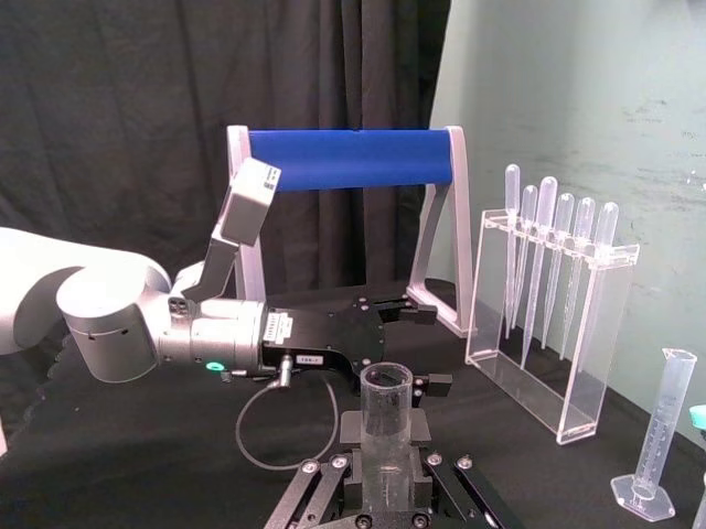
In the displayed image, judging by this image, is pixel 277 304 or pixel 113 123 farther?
pixel 113 123

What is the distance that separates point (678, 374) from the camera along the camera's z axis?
30.4 centimetres

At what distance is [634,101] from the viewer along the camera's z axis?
2.334 feet

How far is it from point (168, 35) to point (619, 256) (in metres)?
1.154

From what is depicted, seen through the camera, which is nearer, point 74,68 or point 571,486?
point 571,486

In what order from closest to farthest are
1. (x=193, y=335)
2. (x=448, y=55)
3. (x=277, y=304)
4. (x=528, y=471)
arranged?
(x=193, y=335), (x=528, y=471), (x=277, y=304), (x=448, y=55)

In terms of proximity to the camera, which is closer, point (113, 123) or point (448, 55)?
point (113, 123)

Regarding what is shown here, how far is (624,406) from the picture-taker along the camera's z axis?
0.458 meters

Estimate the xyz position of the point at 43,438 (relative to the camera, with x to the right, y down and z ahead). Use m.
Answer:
(-0.305, 0.162, 0.418)

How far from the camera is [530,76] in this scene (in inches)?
36.81

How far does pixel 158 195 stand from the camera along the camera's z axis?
3.903 feet

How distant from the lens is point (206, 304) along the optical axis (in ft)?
1.168

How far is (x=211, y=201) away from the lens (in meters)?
1.222

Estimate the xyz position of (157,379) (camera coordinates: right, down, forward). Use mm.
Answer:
(-237, 128, 511)

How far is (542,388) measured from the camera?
480 millimetres

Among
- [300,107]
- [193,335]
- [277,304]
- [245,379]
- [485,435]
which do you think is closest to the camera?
[193,335]

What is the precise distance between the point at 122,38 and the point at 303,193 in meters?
0.598

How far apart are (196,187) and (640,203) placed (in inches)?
40.96

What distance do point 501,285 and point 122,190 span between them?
3.520 ft

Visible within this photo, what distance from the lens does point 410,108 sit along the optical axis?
0.856 metres

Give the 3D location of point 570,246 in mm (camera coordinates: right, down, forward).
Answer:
(190, -22, 385)

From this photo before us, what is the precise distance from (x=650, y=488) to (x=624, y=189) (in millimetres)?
562

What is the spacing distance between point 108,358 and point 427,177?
1.348ft
